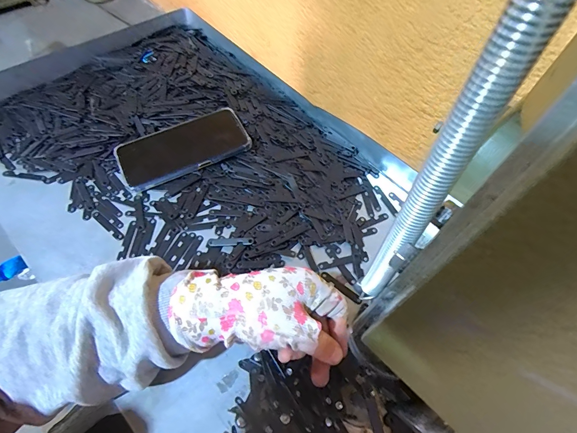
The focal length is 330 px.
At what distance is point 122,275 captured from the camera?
279mm

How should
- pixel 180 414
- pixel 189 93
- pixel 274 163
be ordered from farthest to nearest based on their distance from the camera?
pixel 189 93 > pixel 274 163 > pixel 180 414

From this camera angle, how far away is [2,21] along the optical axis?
1.80 meters

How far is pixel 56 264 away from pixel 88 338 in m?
0.15

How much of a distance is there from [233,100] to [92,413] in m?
0.49

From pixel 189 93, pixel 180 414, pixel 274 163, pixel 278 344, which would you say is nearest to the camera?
pixel 278 344

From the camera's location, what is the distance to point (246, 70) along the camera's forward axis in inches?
21.00

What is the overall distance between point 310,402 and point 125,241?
0.841ft

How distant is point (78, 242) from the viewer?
14.59 inches

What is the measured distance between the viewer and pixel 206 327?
25.4cm

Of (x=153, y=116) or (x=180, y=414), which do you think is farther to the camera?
(x=153, y=116)

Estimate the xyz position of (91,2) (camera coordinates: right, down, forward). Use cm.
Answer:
(-119.4, -129.9, 203.0)

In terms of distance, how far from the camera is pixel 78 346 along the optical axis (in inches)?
9.54

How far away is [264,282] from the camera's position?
26.4 cm

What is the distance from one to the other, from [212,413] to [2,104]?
504 mm

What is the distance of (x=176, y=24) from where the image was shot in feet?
1.90

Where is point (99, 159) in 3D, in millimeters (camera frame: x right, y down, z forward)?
(-246, -75, 435)

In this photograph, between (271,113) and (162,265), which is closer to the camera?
(162,265)

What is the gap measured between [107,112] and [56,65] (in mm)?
114

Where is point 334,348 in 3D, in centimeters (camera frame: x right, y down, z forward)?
(3.8, 10.9, 27.5)

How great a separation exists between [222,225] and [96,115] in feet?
0.84

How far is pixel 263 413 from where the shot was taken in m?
0.29

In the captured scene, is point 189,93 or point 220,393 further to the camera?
point 189,93
